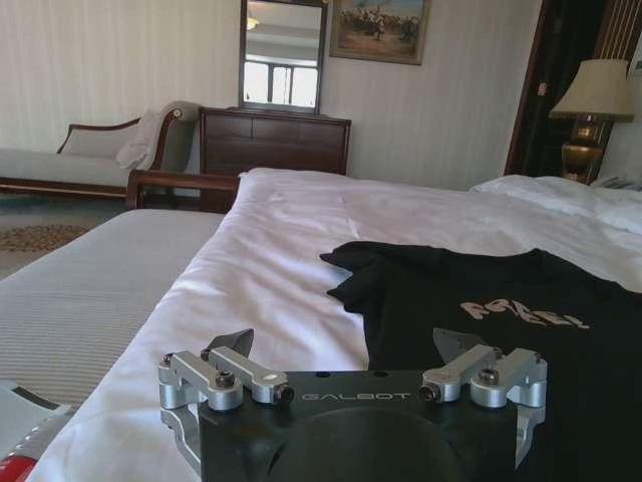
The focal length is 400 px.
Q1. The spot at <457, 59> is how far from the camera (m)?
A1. around 3.407 m

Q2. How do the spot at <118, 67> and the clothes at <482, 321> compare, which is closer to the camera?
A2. the clothes at <482, 321>

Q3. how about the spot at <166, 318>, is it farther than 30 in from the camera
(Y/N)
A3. N

